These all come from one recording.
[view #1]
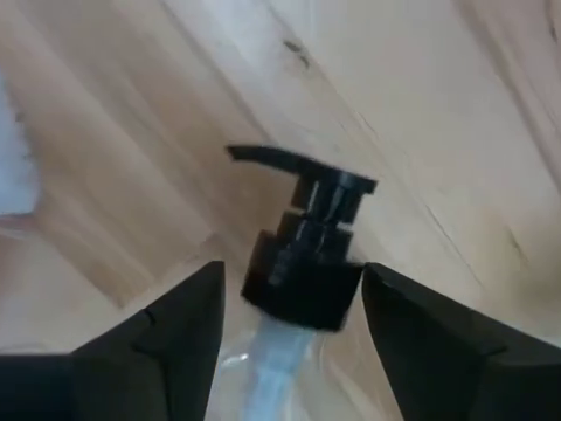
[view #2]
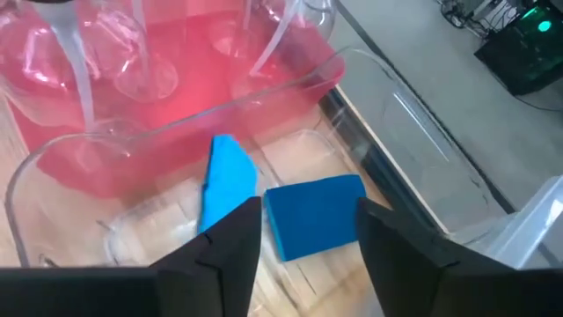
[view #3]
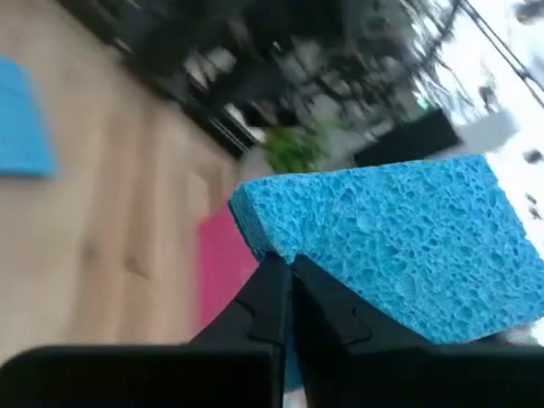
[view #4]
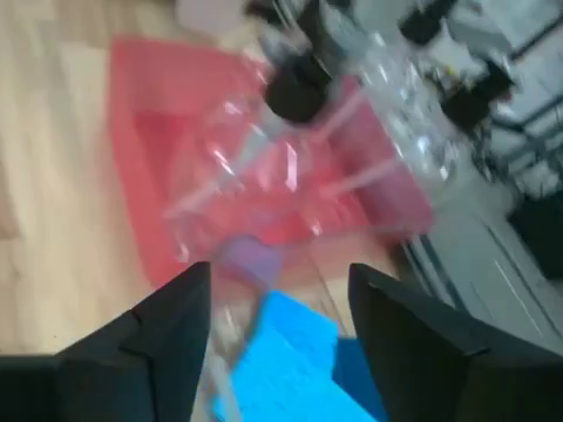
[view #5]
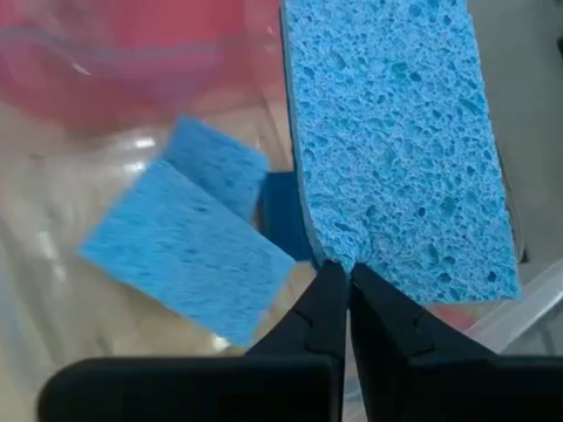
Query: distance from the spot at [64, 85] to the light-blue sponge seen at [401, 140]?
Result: About 20.4 cm
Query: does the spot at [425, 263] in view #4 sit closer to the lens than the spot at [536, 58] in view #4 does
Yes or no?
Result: Yes
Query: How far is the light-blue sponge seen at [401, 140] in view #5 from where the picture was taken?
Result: About 12.9 cm
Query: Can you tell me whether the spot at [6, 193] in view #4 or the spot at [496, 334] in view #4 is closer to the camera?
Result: The spot at [496, 334] in view #4
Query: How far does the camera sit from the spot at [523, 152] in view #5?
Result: About 188.4 cm
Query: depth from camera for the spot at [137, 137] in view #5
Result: About 24.7 cm
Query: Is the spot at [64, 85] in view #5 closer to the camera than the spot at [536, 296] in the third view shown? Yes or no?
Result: No
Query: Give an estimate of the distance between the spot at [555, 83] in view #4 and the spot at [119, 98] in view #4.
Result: About 370.1 cm
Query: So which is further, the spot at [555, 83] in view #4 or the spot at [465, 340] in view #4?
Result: The spot at [555, 83] in view #4
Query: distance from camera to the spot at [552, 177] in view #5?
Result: About 195.0 cm
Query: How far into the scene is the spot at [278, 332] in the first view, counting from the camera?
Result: About 14.4 cm
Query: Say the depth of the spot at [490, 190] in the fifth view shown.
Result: About 12.3 cm
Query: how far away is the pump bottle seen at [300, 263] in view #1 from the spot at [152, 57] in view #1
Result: About 7.9 cm
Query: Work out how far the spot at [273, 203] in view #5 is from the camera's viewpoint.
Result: About 25.7 cm
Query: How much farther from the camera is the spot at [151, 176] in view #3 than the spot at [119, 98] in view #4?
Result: 15.6 cm
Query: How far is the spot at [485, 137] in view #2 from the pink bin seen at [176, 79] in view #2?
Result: About 216.0 cm
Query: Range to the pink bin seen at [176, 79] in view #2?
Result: About 28.7 cm
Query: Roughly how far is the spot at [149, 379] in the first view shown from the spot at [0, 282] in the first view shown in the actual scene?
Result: About 10.7 cm
